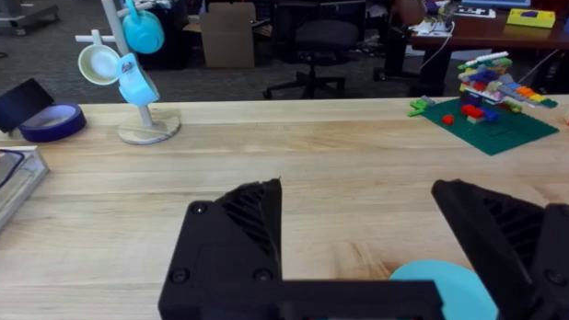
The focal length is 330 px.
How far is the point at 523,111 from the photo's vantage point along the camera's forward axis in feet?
2.008

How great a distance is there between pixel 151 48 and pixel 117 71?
63 millimetres

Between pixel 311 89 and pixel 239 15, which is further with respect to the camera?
pixel 239 15

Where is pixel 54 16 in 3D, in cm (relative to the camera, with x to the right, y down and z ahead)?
(-329.7, -206.7, 479.9)

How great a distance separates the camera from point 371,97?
2.677 meters

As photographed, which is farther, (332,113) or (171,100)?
(171,100)

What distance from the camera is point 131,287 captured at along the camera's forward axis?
0.331 m

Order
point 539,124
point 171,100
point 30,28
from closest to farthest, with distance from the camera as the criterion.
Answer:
point 539,124 → point 171,100 → point 30,28

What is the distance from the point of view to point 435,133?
1.830ft

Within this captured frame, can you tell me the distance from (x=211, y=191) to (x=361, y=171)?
211mm

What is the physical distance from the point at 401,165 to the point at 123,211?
0.381 metres

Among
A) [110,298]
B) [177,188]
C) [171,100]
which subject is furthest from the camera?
[171,100]

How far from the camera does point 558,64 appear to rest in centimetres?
236.6

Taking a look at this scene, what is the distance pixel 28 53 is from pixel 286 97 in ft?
10.090

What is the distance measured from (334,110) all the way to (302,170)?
0.632 ft

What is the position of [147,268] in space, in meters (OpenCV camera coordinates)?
(-0.143, 0.113, 0.350)

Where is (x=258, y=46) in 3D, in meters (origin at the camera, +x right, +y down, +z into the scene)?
(-0.275, -1.193, 3.526)

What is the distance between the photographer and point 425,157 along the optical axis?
0.502 meters

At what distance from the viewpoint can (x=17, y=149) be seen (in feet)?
1.509

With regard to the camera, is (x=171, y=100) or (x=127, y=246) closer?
(x=127, y=246)

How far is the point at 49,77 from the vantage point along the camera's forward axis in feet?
10.132

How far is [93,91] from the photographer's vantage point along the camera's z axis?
282.3cm

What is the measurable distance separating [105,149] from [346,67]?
2.950 metres
